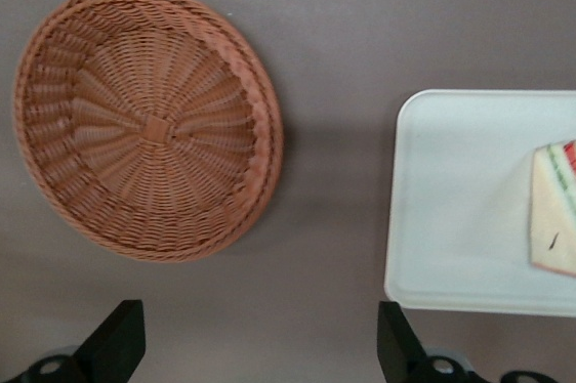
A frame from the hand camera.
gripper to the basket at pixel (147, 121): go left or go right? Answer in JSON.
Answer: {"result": "left"}
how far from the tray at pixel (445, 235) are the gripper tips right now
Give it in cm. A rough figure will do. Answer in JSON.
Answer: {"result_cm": 36}
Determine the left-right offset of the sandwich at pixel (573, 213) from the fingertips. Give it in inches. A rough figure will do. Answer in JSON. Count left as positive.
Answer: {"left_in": -11}
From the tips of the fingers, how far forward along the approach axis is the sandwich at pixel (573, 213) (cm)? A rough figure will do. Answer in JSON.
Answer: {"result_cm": 22}
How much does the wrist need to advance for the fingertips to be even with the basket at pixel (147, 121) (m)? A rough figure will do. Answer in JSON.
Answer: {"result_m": 0.31}
